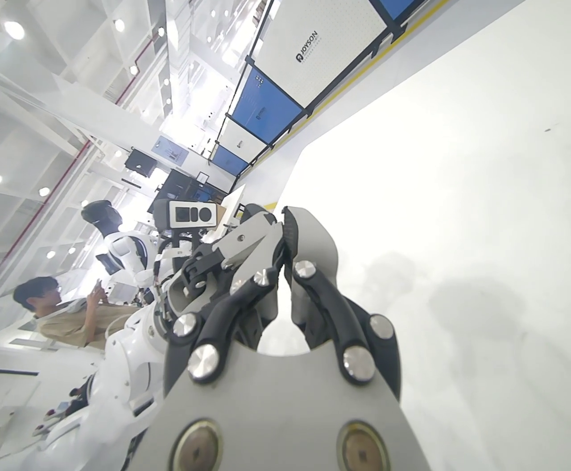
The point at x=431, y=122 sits 0.29m from the camera.
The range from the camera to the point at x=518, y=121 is 0.20m.
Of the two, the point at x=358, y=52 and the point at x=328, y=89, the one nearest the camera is the point at x=358, y=52.
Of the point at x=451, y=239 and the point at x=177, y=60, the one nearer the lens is the point at x=451, y=239.
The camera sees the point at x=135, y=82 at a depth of 4.79m.
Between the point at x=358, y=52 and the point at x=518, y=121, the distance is 2.53m.
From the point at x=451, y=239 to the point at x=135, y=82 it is 6.94m.
